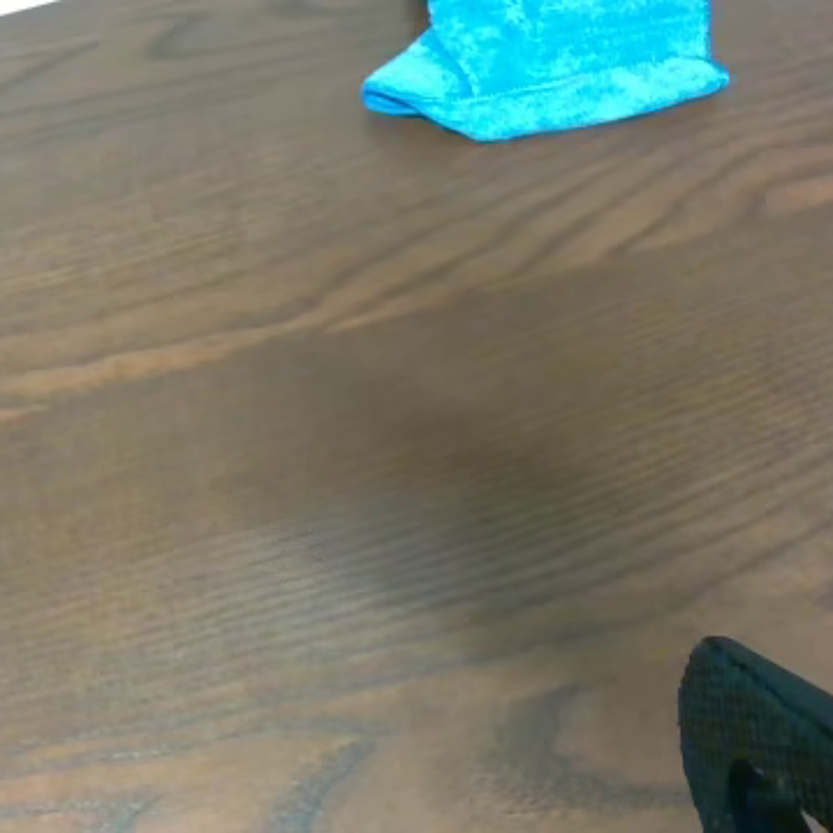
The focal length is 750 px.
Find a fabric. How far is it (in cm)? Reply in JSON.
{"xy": [519, 68], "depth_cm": 41.3}
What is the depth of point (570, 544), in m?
0.299
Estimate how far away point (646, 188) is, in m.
0.384
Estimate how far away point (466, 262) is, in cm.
37.4
